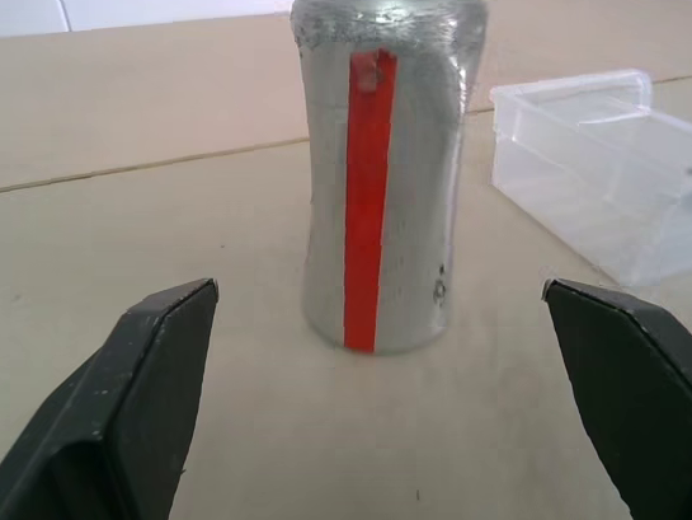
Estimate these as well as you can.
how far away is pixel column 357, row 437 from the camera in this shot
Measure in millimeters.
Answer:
About 130 mm
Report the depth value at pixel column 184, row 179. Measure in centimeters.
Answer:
About 24.9 cm
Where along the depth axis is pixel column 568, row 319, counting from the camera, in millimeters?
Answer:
About 95 mm
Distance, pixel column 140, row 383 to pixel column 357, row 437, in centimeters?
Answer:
About 7.8 cm
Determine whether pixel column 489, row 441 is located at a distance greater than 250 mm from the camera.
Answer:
No
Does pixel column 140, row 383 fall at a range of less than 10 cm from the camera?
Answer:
Yes
